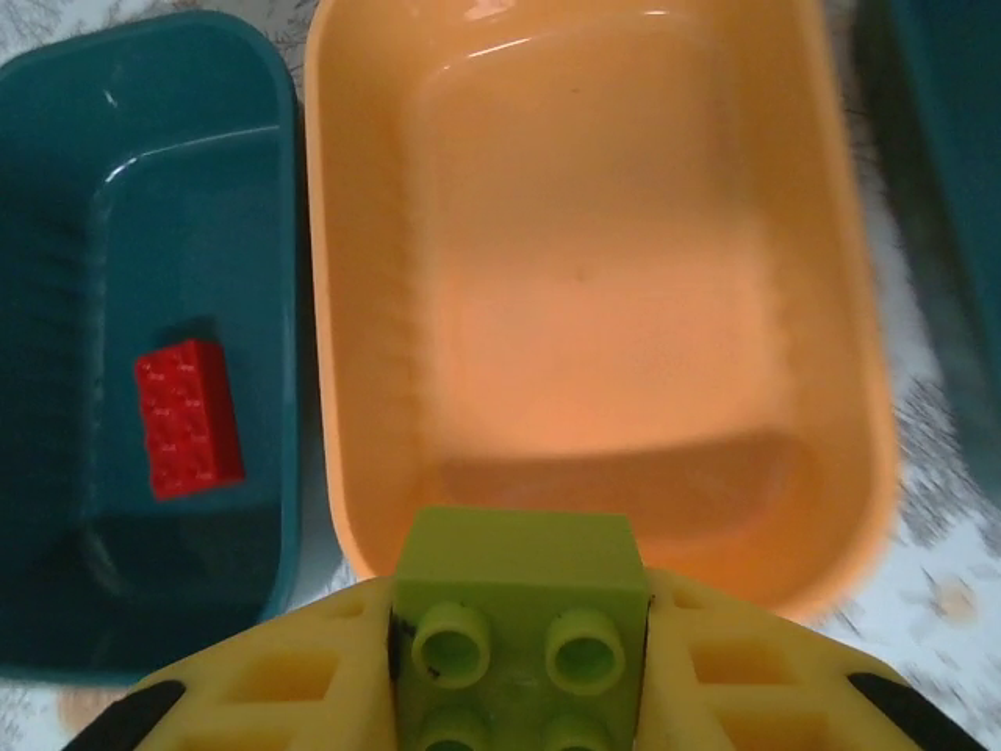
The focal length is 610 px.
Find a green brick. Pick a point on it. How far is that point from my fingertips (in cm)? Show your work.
Where the fingertips would meet: at (512, 607), depth ≈ 9.3 cm
Green brick: at (520, 610), depth ≈ 7.1 cm
Ahead = object depth − fingertip depth = 7.1 − 9.3 = -2.2 cm
Right of the fingertips ≈ 0.1 cm
Down from the fingertips ≈ -0.8 cm
Straight-line distance = √(ahead² + right² + down²) = √((-2.2)² + 0.1² + (-0.8)²) = 2.3 cm
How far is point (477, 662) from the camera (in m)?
0.071
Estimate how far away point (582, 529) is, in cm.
8.2
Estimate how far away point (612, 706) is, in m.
0.071
